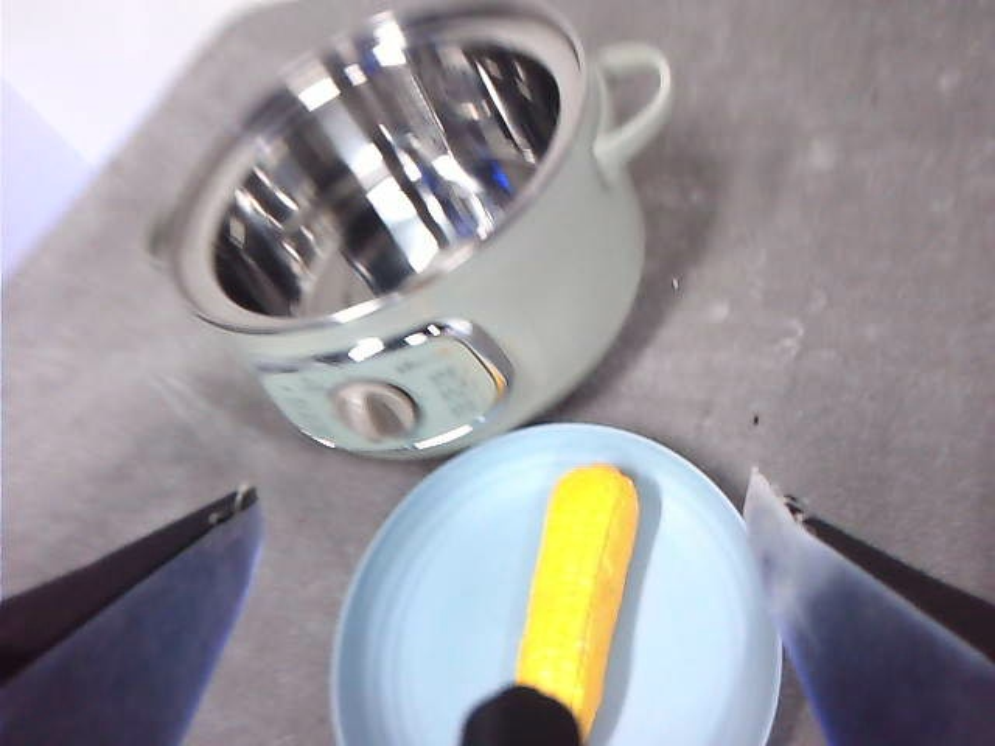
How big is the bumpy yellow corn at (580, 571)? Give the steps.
Real size ≈ 10.0 cm
Edges: (556, 698), (602, 465)
Apparent size = √((602 - 556)² + (698 - 465)²) = 237 px
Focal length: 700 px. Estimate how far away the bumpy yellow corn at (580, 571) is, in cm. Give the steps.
Distance from the camera = focal length · real size / apparent size = 700 · 10.0 / 237 = 29.5 cm
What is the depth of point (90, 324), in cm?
62.7
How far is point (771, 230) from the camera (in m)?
0.411
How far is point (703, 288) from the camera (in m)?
0.405
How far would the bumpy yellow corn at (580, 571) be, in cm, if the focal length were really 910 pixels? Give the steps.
Distance from the camera = focal length · real size / apparent size = 910 · 10.0 / 237 = 38.4 cm
